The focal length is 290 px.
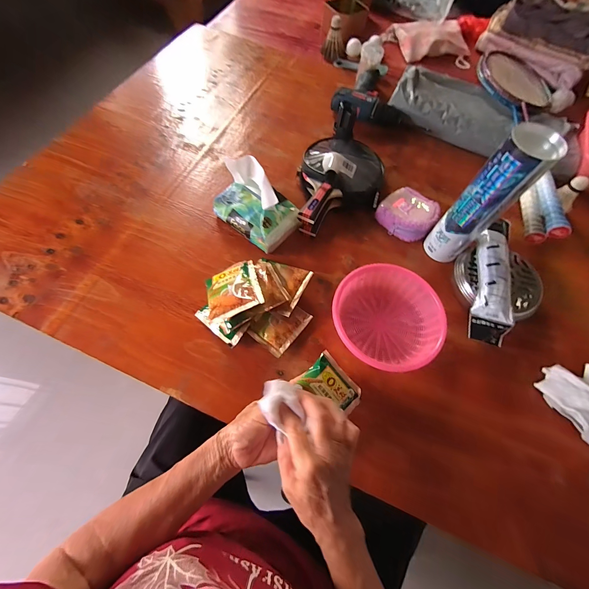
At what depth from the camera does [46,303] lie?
474mm

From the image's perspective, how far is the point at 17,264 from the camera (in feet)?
1.629

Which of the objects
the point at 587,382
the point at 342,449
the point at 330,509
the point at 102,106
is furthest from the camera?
the point at 102,106

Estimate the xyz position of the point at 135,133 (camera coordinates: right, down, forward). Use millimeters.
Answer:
(-357, -361, 648)

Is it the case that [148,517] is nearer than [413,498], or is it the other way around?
[148,517]

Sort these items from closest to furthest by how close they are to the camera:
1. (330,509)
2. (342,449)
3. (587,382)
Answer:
(330,509), (342,449), (587,382)

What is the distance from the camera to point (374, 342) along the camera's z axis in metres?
0.466

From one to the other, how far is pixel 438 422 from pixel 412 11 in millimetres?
1168

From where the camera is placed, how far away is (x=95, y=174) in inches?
22.55

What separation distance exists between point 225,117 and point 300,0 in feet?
2.151

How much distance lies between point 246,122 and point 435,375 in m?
0.675

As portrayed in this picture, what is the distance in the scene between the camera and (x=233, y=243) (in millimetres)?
540

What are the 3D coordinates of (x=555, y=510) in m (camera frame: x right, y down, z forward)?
(0.347, 0.288, 0.384)

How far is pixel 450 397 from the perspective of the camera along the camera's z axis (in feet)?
1.424

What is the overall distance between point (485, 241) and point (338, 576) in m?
0.514

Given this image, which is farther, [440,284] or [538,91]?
[538,91]

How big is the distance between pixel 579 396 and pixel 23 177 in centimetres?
102.9

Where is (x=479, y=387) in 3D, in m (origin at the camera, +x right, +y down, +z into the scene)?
(0.286, 0.143, 0.445)

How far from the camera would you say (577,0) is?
2.195 feet

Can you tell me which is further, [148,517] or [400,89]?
[400,89]

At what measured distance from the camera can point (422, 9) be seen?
0.875 m

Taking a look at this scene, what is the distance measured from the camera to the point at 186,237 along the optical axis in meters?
0.542

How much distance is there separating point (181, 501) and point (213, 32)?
3.685ft
